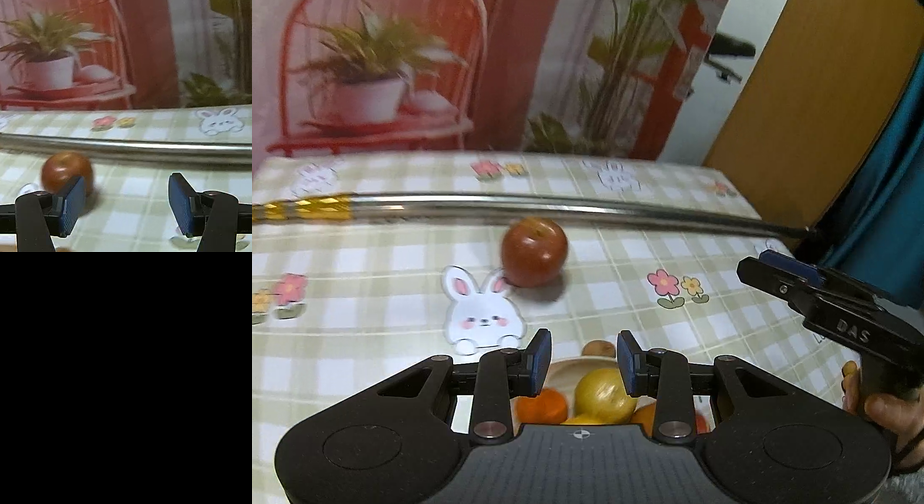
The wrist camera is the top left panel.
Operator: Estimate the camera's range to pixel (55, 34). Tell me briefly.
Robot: About 70.7 cm from the camera.
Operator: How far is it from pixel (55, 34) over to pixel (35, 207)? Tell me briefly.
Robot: They're about 68.8 cm apart.
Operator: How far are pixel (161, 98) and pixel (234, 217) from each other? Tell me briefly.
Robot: 67.4 cm
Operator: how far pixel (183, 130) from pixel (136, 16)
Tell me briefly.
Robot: Roughly 32.6 cm.
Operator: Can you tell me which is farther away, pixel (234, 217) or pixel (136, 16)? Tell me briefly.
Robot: Pixel (136, 16) is the farther one.
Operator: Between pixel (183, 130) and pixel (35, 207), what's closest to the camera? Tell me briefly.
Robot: That would be pixel (35, 207).
